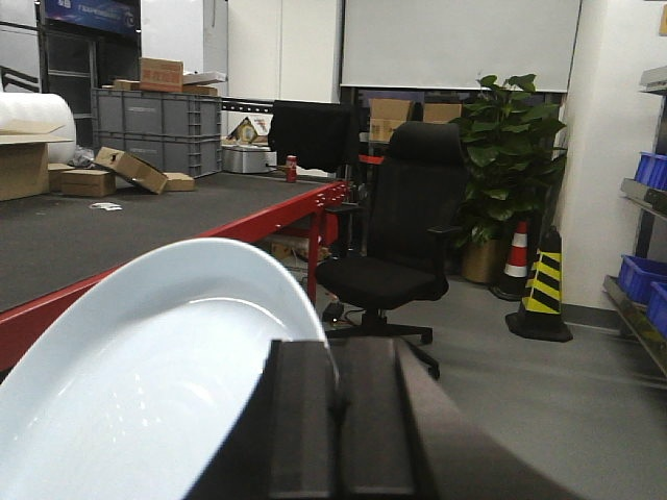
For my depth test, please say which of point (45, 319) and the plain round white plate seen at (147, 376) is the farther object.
point (45, 319)
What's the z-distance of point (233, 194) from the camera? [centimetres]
roughly 235.5 cm
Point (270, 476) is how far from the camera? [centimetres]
roughly 7.5 cm
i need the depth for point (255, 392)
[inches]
roughly 3.7 in
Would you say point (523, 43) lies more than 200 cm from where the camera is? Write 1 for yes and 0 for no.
1
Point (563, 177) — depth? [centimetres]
roughly 336.8 cm
